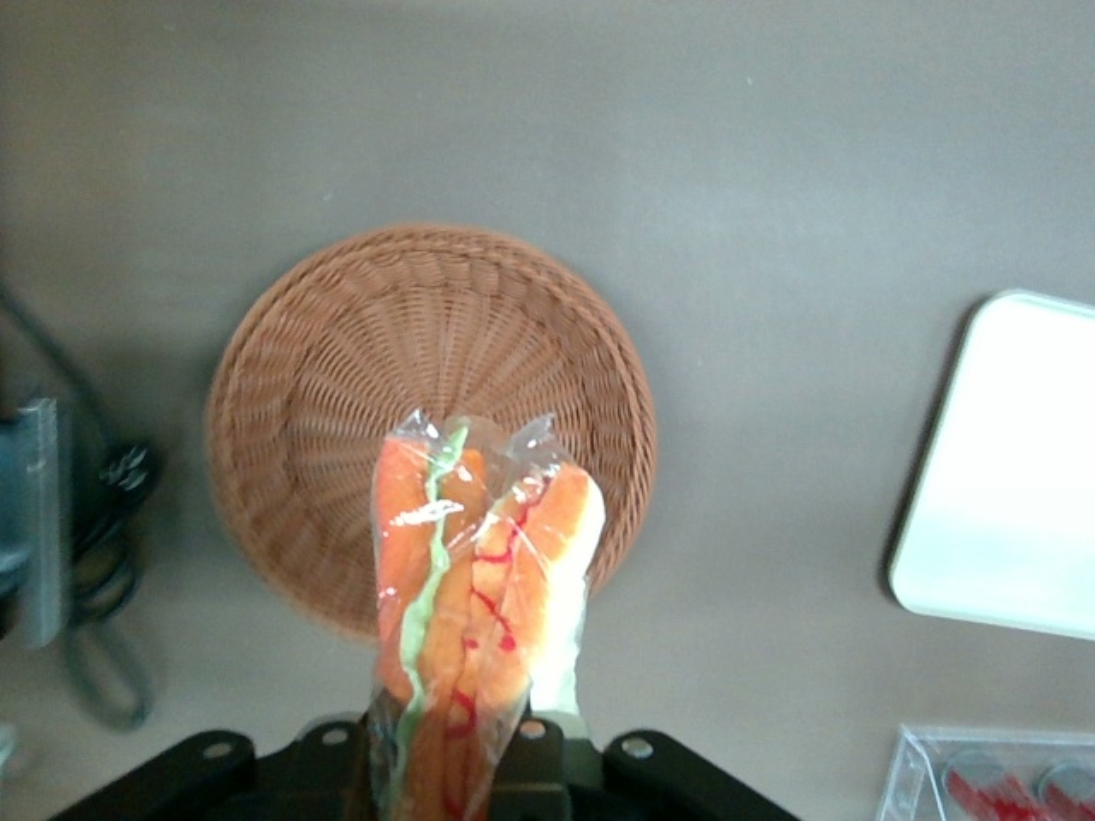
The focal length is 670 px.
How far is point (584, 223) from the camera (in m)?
0.470
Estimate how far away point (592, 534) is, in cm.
17.1
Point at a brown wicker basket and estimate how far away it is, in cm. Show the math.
Pixel: (442, 320)
Edges: (212, 468), (643, 376)
Span in pixels = √((643 - 212)² + (468 - 376)²) = 441 px
Real span ≈ 29.3 cm
Depth = focal length · real span / span in pixels = 670 · 29.3 / 441 = 44.5 cm
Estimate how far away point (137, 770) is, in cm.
9.9
